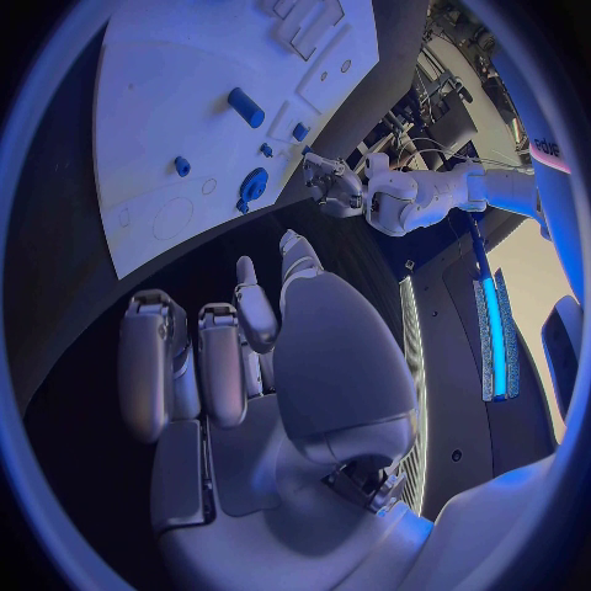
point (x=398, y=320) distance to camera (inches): 68.9
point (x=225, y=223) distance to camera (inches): 12.3
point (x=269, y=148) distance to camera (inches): 8.5
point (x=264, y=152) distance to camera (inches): 8.6
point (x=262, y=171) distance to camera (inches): 10.1
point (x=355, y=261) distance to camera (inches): 58.5
